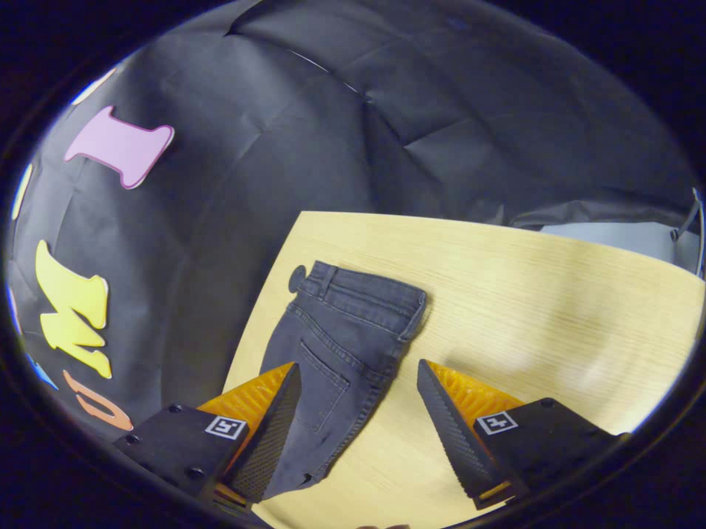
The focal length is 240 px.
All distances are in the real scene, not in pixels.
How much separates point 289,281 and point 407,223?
27.3 cm

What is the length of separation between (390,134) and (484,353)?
0.740m

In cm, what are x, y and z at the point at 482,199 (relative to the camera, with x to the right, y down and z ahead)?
(49.5, -28.8, 78.1)

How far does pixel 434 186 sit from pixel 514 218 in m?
0.391

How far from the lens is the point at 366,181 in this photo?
2.002ft

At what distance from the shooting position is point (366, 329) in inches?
8.42

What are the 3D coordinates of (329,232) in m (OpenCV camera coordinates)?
(-0.040, -0.063, 0.406)

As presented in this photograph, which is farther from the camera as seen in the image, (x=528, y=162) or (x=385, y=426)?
(x=528, y=162)

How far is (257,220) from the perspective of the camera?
52.2 centimetres

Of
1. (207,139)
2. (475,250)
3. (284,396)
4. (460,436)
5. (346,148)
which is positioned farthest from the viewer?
(346,148)

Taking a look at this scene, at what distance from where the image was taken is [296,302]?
0.303m

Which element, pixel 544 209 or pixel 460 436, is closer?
pixel 460 436

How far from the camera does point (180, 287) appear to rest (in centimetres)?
41.2

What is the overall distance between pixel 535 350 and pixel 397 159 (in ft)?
2.421

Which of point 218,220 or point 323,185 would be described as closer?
point 218,220

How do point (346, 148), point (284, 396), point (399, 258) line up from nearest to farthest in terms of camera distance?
point (284, 396)
point (399, 258)
point (346, 148)

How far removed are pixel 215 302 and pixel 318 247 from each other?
0.301 m

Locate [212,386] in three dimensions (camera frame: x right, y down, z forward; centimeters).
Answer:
(-39.8, 38.3, 49.2)

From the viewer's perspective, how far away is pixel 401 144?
0.689 metres

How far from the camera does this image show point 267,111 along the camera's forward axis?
1.430ft

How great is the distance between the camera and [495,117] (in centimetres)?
48.0

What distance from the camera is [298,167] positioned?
0.534m

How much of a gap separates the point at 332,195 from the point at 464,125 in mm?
503
